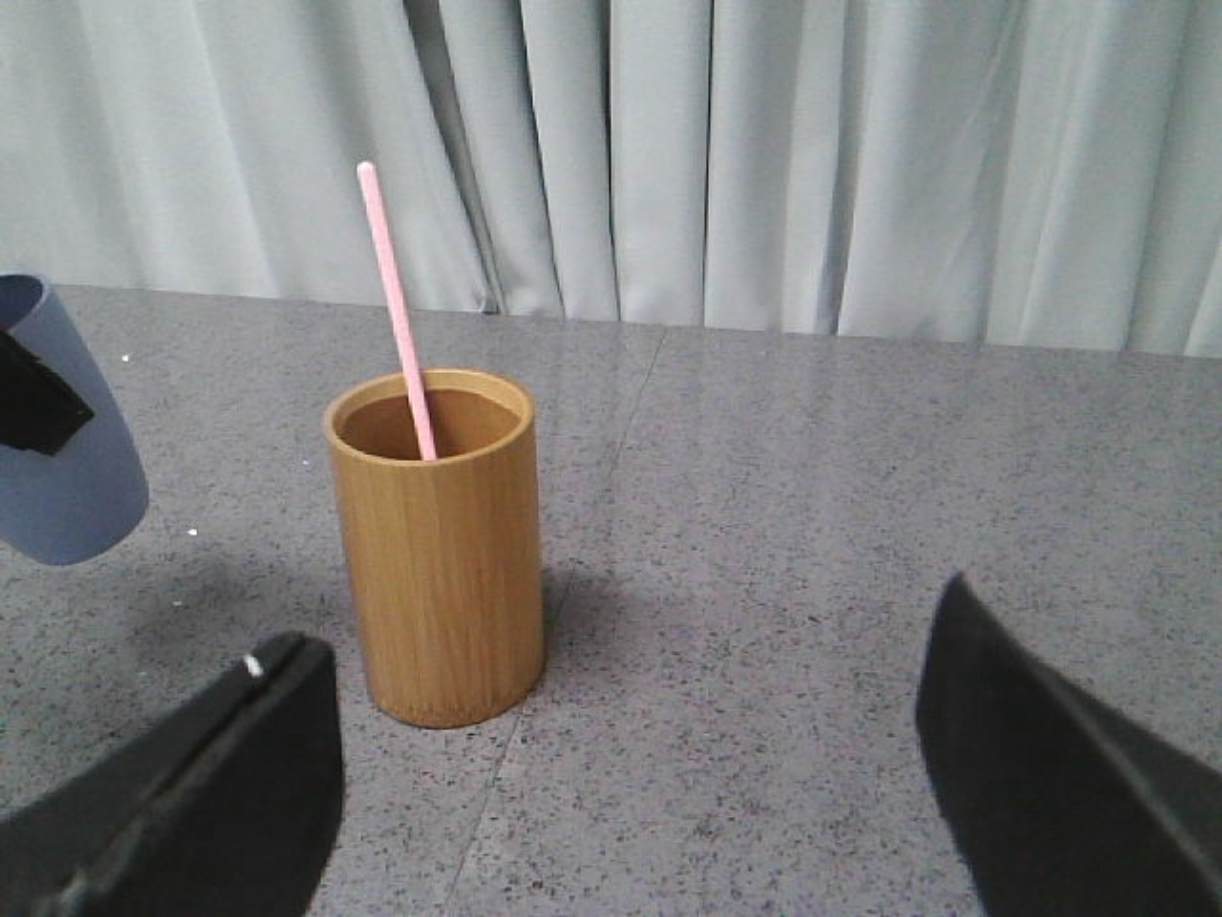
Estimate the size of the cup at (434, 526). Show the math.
True size ≈ 15.0 cm
Edge pixels: (427, 371), (444, 726)
Size in the image = √((444 - 427)² + (726 - 371)²) = 355 px
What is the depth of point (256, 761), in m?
0.093
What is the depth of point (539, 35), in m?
0.697
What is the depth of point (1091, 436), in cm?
61.2
